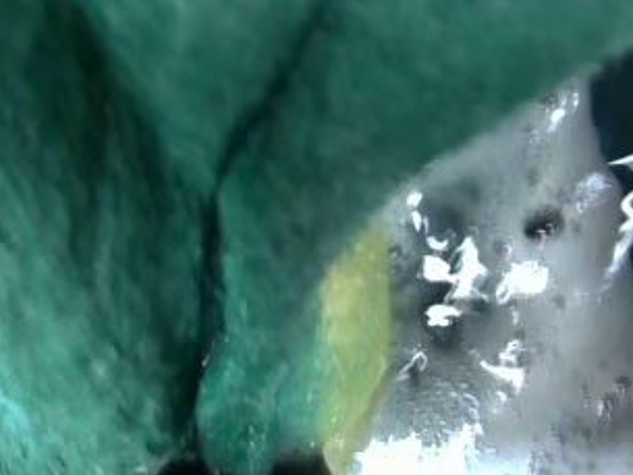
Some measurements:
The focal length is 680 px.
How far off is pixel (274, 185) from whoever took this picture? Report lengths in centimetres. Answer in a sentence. In camera coordinates, pixel (274, 185) has a depth of 7.8 centimetres.
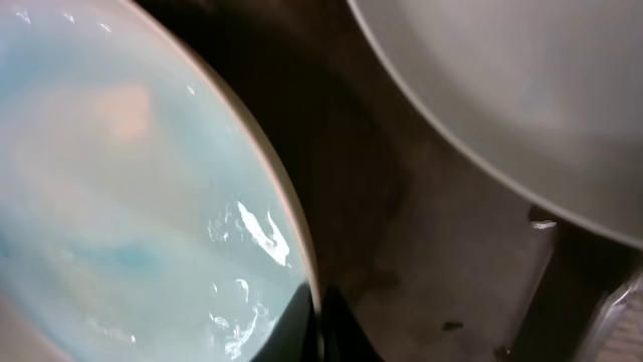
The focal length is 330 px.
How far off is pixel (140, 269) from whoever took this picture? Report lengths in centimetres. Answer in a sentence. In camera coordinates, pixel (140, 269) has a depth of 12.4 centimetres.
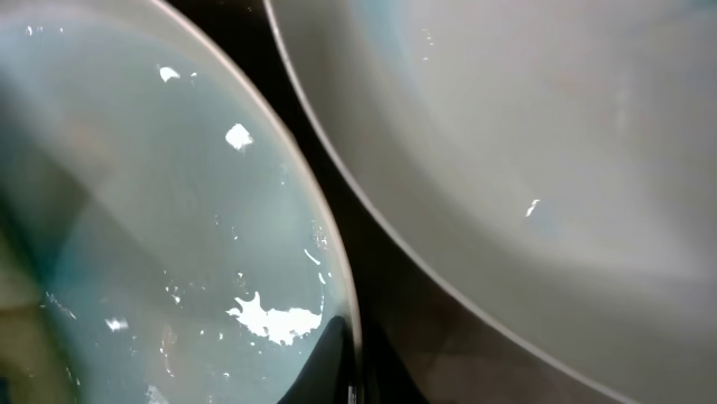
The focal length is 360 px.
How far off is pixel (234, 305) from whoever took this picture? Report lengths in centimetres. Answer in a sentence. In camera coordinates, pixel (234, 305) has a depth of 11.7 centimetres.
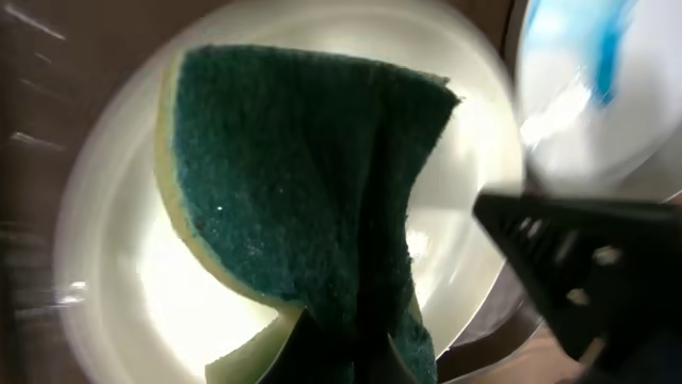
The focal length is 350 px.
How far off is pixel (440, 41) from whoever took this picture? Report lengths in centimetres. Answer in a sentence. In camera coordinates, pixel (440, 41) has a depth of 14.4 centimetres.
